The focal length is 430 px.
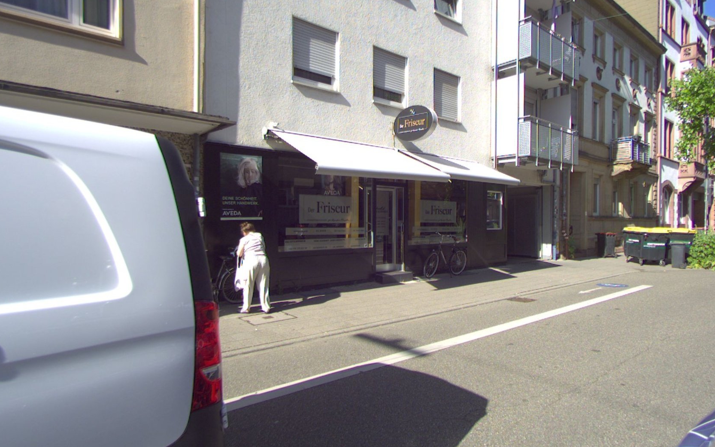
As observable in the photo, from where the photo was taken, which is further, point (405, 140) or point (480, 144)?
point (480, 144)

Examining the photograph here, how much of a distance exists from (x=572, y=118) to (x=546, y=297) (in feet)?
35.3

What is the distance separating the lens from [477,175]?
33.9ft

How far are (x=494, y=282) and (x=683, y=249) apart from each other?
365 inches

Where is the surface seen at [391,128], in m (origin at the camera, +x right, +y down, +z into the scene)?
(0.84, -2.27, 10.56)

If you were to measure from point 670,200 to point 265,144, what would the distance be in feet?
92.1

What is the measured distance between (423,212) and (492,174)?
6.59ft

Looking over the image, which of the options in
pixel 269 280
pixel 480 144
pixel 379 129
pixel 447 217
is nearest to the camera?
pixel 269 280

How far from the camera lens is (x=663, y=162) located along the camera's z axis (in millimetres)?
24391

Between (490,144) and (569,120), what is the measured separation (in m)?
5.61

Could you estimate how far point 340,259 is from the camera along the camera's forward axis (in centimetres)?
955

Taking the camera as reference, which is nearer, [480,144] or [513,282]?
[513,282]

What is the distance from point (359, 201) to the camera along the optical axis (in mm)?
10064

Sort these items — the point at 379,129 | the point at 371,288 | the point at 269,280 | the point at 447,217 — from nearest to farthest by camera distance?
1. the point at 269,280
2. the point at 371,288
3. the point at 379,129
4. the point at 447,217

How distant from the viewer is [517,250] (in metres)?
17.2

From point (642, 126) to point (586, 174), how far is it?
744cm

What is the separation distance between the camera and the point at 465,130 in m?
12.5

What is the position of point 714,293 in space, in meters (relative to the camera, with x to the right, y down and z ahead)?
(7.69, 1.45, 9.12)

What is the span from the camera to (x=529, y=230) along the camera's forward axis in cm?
1681

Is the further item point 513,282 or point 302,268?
point 513,282

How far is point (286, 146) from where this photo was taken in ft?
28.5

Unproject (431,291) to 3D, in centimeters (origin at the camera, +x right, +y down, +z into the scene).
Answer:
(161, 142, 923)

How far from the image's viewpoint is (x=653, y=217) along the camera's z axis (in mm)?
23332
